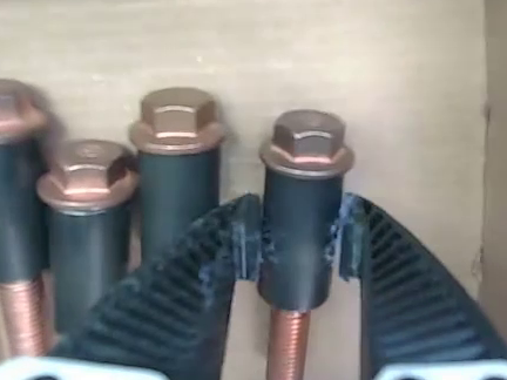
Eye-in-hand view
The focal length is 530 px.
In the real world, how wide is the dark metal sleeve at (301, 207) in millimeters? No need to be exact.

Around 16 mm, I'd say.

